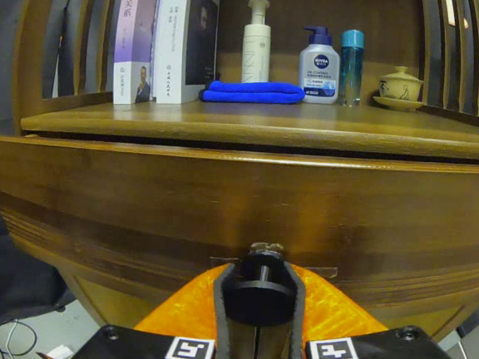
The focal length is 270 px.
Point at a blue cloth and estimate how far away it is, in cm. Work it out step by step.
Position in the image: (272, 92)
Edge pixels: (203, 91), (303, 93)
Span in the image = sqrt((303 - 203)^2 + (93 - 91)^2) = 100 px
Real span ≈ 13.5 cm
Depth = focal length * real span / span in the image = 270 * 13.5 / 100 = 36.5 cm
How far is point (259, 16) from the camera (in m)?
0.38
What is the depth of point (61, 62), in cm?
58.9
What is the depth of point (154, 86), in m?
0.36
